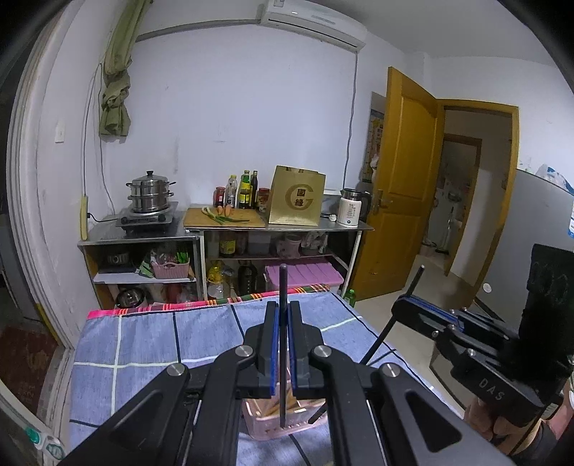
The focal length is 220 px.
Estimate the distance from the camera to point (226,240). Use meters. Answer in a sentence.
The distance between the camera and point (226,240) comes out to 1.48 m.
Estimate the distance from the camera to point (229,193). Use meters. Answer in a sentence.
The distance between the camera and point (229,193) comes out to 1.46 m.
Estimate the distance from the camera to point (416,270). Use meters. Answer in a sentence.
The distance between the camera and point (416,270) comes out to 2.56 m.
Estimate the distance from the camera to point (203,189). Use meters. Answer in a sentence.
The distance between the camera and point (203,189) comes out to 1.42 m.
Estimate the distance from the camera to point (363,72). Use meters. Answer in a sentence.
The distance between the camera and point (363,72) comes out to 1.33 m.
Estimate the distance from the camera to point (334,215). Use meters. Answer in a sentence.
The distance between the camera and point (334,215) comes out to 1.46 m.
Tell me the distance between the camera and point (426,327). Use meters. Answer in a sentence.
Point (426,327) is at a depth of 0.12 m.
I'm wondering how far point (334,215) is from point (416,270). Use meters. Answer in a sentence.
The distance of point (416,270) from point (334,215) is about 1.85 m.
